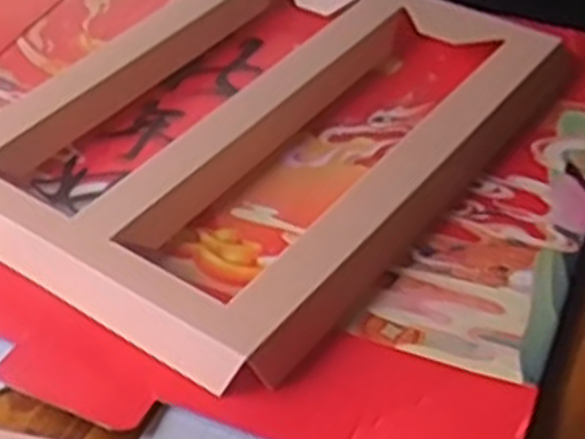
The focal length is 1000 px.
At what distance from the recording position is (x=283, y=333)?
1.805ft

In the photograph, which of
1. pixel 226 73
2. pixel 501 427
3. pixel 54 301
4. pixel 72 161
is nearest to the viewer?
pixel 501 427

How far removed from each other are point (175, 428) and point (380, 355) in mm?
123

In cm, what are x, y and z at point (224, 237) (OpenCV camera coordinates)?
(-4.2, 1.1, 62.5)

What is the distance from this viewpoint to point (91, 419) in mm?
506

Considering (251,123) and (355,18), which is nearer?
(251,123)

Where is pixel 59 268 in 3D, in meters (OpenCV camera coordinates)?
(-0.137, 0.028, 0.577)

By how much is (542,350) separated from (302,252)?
15.2 cm

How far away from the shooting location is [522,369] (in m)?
0.548

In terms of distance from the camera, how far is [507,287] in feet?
1.968

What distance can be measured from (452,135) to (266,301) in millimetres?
213

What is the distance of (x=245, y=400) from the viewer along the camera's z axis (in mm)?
520

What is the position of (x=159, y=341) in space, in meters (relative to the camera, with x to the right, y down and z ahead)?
(-0.073, 0.067, 0.545)

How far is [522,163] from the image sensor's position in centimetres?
68.7

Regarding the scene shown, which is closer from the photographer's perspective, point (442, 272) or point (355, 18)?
point (442, 272)

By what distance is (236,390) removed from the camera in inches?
20.66

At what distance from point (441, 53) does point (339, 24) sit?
0.087 metres

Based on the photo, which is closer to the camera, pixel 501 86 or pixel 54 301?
pixel 54 301

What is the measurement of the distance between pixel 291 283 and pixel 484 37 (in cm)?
28.8

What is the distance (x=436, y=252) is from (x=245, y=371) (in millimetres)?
159

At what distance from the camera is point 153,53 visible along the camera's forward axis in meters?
0.786

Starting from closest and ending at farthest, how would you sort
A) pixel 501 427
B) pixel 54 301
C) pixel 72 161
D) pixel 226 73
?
pixel 501 427 → pixel 54 301 → pixel 72 161 → pixel 226 73

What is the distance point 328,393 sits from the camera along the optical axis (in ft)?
1.737
